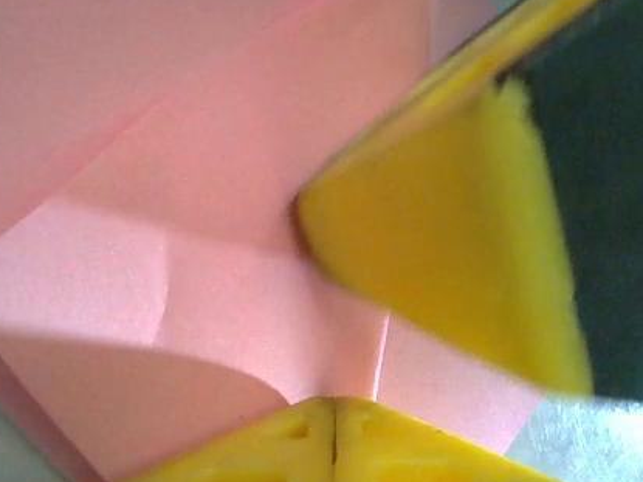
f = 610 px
If you measured from the camera, would point (203,310) or point (527,39) be closer?
Point (527,39)

Please compare point (508,478) and point (287,383) and say which is nearer to the camera.
Point (508,478)

Work out how far point (203,310) is from point (110,171). Give it in metres. No need to be exact.
0.02m

